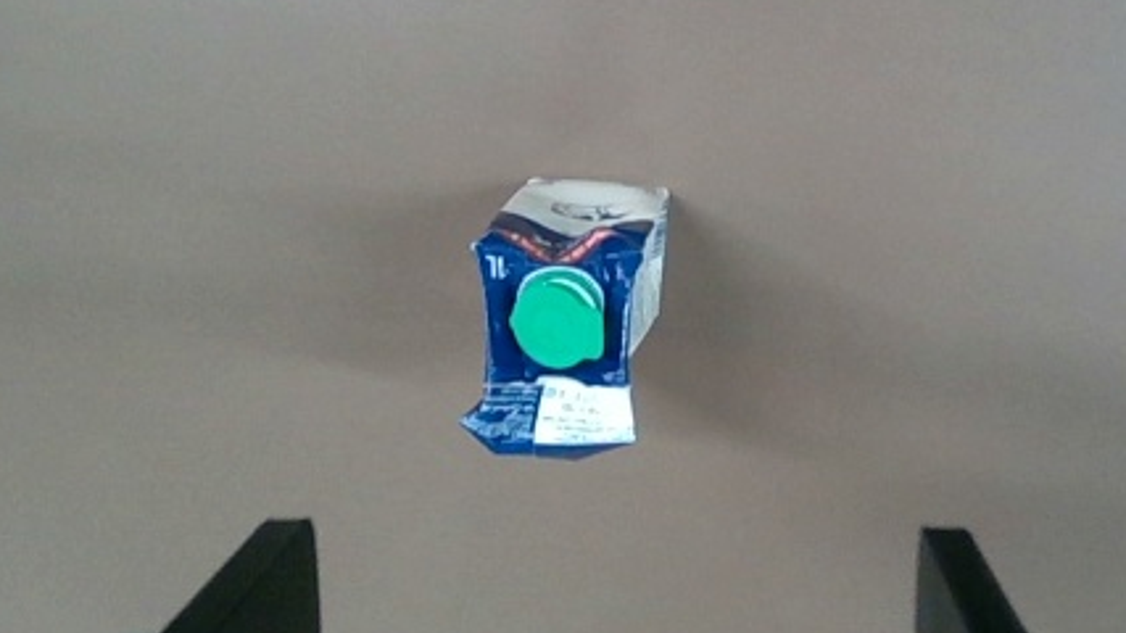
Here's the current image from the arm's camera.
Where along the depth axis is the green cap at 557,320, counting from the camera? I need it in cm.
33.5 cm
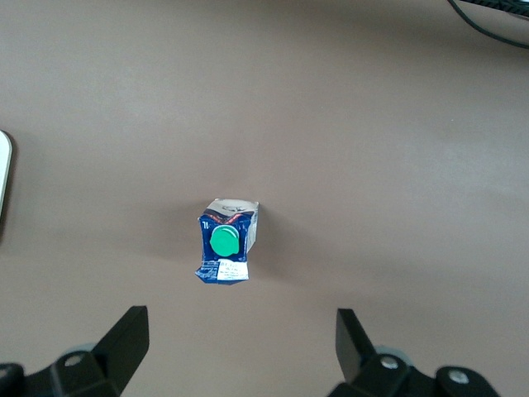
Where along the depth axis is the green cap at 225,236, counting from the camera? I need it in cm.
33.6 cm
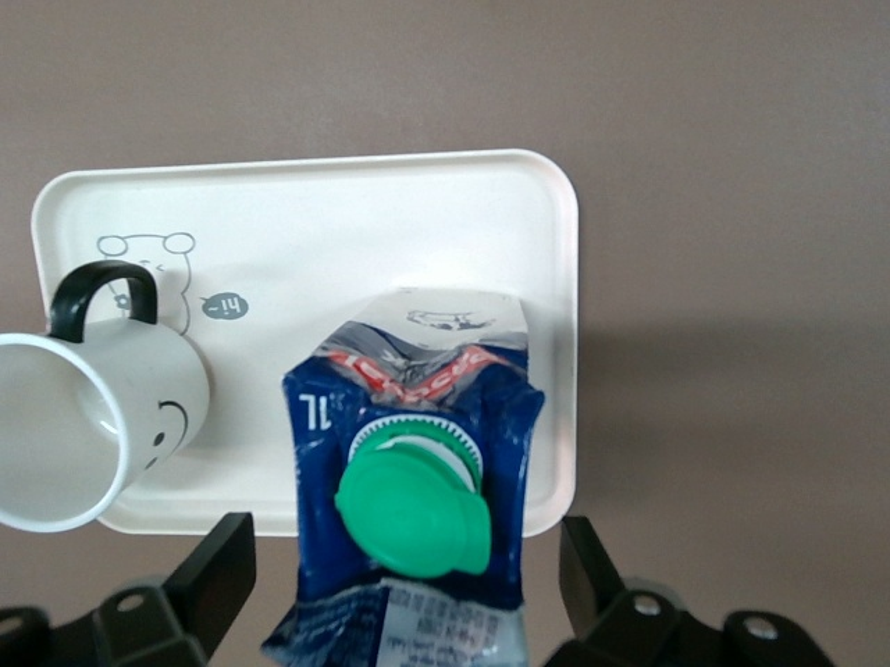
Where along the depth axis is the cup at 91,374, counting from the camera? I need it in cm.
23.8 cm
